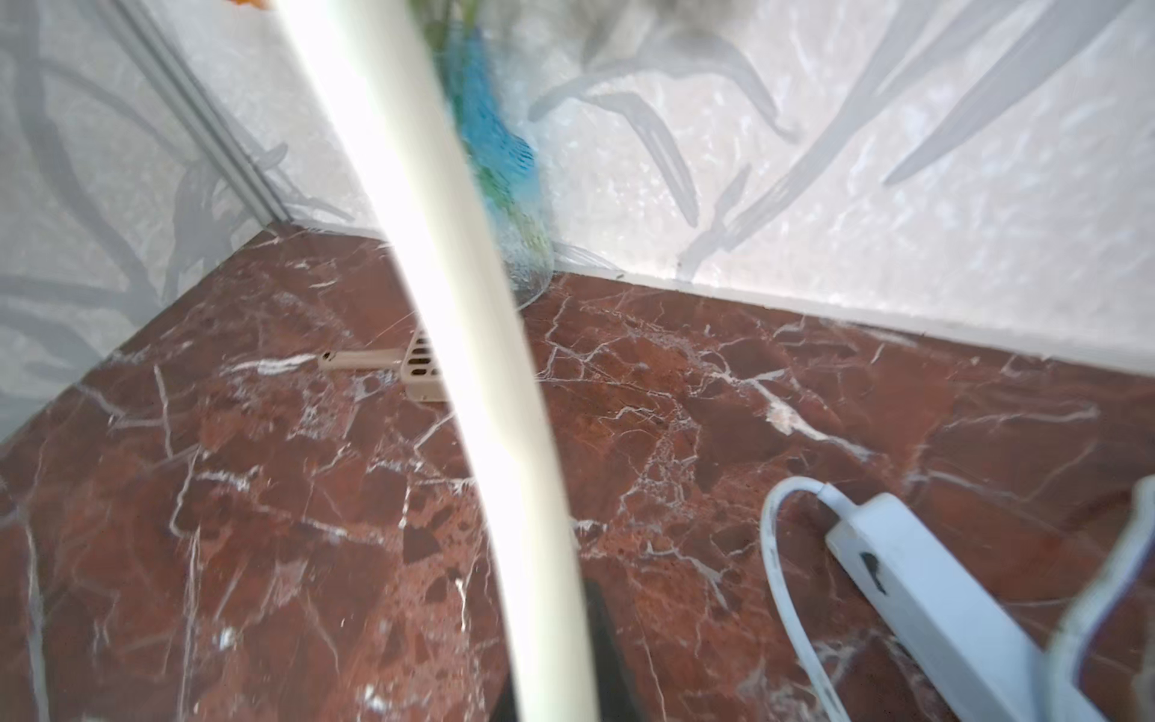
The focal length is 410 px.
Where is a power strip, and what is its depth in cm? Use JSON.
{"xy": [980, 660], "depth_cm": 16.9}
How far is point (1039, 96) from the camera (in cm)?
23.1
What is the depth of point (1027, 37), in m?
0.218
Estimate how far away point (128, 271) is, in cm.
48.3
